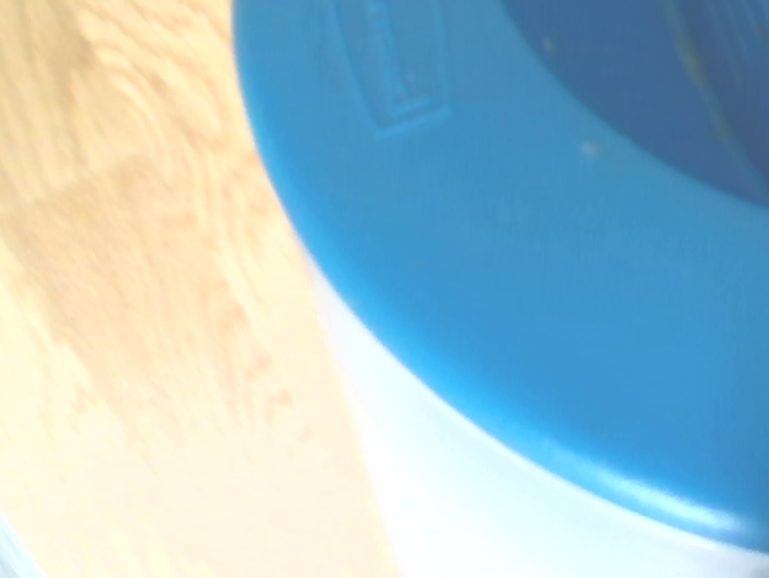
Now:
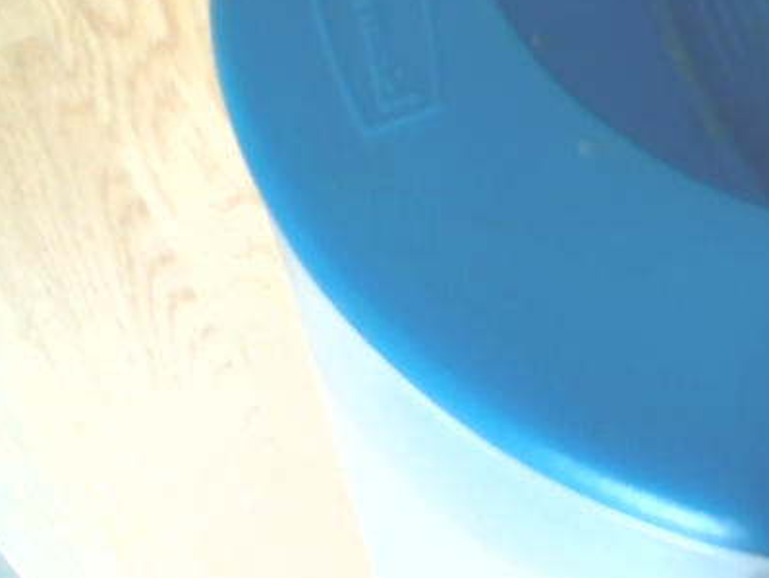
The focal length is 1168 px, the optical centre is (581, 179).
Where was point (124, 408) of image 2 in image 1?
[226, 518]
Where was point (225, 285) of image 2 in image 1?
[318, 386]
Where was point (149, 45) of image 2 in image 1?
[242, 156]
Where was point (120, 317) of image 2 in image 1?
[221, 425]
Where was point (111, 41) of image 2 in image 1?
[207, 154]
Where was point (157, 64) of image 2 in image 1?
[249, 174]
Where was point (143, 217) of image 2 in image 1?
[241, 323]
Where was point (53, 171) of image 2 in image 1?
[155, 282]
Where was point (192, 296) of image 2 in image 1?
[287, 400]
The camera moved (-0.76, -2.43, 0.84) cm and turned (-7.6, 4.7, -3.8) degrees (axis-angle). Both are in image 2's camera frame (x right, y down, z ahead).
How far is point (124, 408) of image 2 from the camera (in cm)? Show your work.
Same point in image 1: (226, 518)
Lens distortion: small
Without the rotation = (226, 518) rotated by (7.6, -4.7, 3.8) degrees = (113, 336)
Disparity in y = 336 - 408 = -72 px
Pixels from centre = 336 - 179 = 157 px
Depth = (focal length * move down - pixels from centre * move ahead) / disparity = (1168 * (-2.43) - 157 * 0.84) / (-72) = (-2838.24 - 131.88) / (-72) = -2970.12 / (-72) = 41.3 cm
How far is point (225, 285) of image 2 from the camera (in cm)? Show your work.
Same point in image 1: (318, 386)
Lens distortion: small
Without the rotation = (318, 386) rotated by (7.6, -4.7, 3.8) degrees = (211, 211)
Disparity in y = 211 - 285 = -74 px
Pixels from centre = 211 - 179 = 32 px
Depth = (focal length * move down - pixels from centre * move ahead) / disparity = (1168 * (-2.43) - 32 * 0.84) / (-74) = (-2838.24 - 26.88) / (-74) = -2865.12 / (-74) = 38.7 cm
